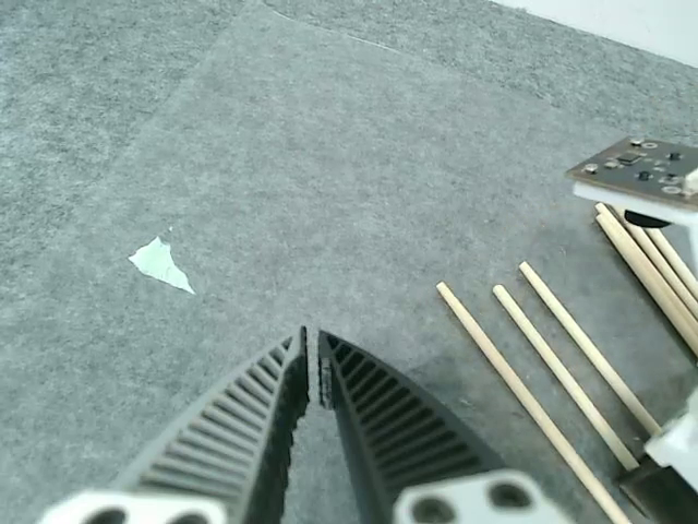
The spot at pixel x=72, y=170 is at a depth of 24.5 centimetres.
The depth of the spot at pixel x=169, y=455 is 8.7 centimetres.
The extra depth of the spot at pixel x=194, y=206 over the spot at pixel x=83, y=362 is 4.7 centimetres.
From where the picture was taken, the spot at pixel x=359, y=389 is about 10.7 centimetres away.
